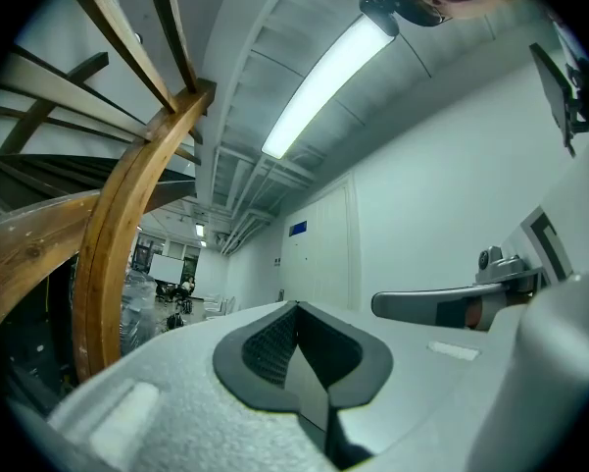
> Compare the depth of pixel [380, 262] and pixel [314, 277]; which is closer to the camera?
pixel [380, 262]
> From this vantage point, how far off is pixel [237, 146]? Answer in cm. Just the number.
139.7
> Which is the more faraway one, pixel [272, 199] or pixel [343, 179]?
pixel [272, 199]
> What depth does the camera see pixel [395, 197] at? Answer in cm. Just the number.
73.5
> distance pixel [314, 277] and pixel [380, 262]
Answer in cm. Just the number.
54.8
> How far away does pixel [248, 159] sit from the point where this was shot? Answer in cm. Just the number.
129.1
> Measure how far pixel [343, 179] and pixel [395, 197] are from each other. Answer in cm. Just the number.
50.9
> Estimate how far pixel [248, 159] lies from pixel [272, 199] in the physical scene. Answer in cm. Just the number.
111.5
